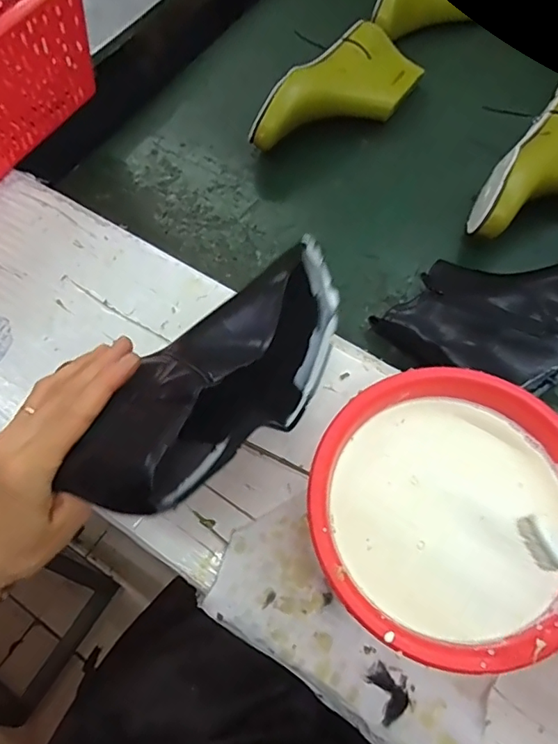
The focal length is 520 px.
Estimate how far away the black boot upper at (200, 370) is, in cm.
35.5
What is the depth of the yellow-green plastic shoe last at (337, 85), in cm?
62.2
